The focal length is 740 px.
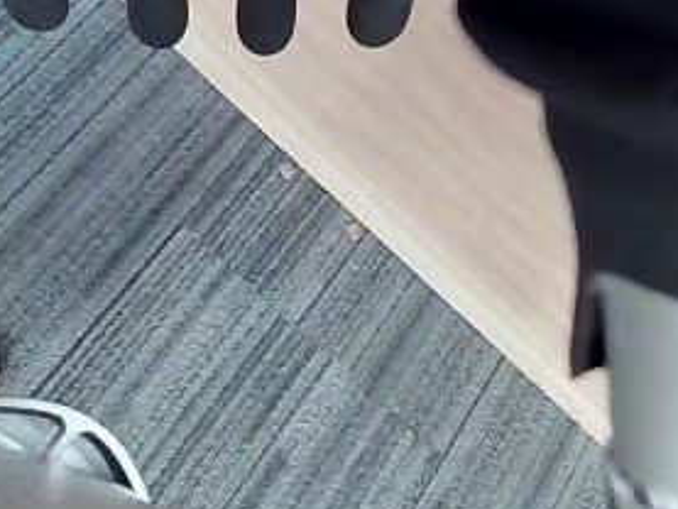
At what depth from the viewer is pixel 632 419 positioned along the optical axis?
70 millimetres

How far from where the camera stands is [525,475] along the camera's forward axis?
0.730 metres

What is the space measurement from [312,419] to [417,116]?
0.913 ft

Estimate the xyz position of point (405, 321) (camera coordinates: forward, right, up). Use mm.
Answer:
(698, 58, -59)

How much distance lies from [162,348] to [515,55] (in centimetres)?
57.4

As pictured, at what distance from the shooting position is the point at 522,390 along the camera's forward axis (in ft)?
2.432

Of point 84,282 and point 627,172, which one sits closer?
point 627,172

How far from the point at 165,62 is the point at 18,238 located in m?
0.198

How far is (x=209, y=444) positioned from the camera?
0.610m

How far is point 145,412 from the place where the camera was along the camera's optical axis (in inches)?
23.26

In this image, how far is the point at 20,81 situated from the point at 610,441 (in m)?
0.595

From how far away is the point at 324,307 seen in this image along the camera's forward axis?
0.666 meters

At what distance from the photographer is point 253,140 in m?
0.657

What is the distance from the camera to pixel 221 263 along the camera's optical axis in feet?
2.071

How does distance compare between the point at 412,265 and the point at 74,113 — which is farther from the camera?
the point at 412,265

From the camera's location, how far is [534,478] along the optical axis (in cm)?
73.3

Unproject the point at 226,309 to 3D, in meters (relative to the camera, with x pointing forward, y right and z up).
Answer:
(0.628, -0.095, -0.046)

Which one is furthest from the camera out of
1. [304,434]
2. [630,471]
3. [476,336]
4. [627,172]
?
[476,336]

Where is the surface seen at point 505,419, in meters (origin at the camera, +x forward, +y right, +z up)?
(0.729, 0.149, -0.148)

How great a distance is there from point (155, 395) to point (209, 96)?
0.258 m

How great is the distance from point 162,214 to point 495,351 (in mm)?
337

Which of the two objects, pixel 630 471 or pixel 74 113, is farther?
pixel 74 113

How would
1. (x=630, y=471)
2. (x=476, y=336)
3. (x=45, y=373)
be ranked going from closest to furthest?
1. (x=630, y=471)
2. (x=45, y=373)
3. (x=476, y=336)
